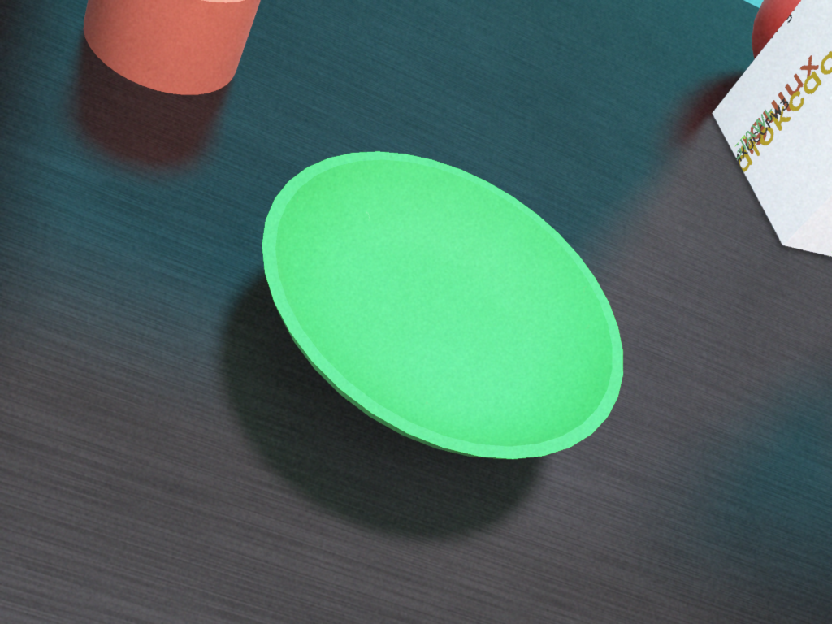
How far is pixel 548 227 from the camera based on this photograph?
0.262 m

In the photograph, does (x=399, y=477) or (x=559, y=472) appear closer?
(x=399, y=477)

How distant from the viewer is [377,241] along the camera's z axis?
25.2 cm

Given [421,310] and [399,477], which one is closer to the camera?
[399,477]

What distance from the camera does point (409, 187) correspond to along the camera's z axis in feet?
0.844

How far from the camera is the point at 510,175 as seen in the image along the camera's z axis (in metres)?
0.305

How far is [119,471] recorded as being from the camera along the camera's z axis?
186 mm

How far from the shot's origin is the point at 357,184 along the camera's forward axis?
0.816 feet

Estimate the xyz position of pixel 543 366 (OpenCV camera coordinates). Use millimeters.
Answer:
(32, 14, 245)

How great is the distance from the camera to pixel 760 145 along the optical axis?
0.364 metres

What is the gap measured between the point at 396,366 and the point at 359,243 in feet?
0.125

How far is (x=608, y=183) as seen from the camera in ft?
1.070

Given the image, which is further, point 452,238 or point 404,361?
point 452,238

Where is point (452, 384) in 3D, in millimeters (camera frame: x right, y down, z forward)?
(9, 17, 231)

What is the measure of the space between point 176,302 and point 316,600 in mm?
74

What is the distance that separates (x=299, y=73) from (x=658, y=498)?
16.1 cm

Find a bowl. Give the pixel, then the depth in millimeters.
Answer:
(442, 305), 247 millimeters

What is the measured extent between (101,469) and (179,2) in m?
0.122
